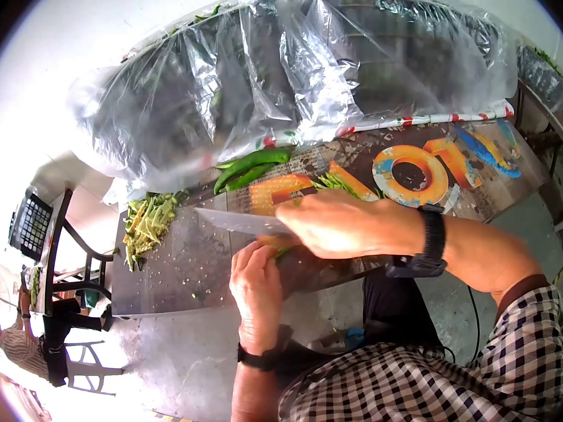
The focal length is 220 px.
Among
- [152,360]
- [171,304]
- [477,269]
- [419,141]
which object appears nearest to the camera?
[477,269]

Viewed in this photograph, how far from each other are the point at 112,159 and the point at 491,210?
68.0cm

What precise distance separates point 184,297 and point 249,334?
0.468ft

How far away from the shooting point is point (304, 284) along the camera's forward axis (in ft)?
0.97

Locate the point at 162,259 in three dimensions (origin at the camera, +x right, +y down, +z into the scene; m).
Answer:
(-0.231, 0.091, 0.367)

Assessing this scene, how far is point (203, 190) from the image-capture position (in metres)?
0.42

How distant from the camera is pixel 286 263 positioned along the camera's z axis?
0.31 metres

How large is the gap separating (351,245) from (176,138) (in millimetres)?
430

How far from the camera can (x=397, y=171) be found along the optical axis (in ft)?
1.13

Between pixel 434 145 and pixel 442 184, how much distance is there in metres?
0.10

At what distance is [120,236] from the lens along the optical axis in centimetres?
44.2

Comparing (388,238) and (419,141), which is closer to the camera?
(388,238)

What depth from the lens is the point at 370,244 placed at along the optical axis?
0.559ft

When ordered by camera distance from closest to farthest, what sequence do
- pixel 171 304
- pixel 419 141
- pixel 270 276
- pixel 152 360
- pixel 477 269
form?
pixel 477 269 < pixel 270 276 < pixel 171 304 < pixel 419 141 < pixel 152 360

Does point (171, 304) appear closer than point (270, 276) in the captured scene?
No

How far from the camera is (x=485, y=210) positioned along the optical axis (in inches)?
10.42

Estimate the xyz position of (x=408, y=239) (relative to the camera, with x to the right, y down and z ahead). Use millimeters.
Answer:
(104, 23, 156)

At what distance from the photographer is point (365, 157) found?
0.38m

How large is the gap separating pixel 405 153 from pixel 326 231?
287 millimetres

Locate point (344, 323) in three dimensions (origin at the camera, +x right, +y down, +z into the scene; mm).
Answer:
(288, 513, 865)

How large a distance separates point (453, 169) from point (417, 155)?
0.273 ft

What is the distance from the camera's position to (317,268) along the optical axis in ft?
0.97

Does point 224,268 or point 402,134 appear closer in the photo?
point 224,268
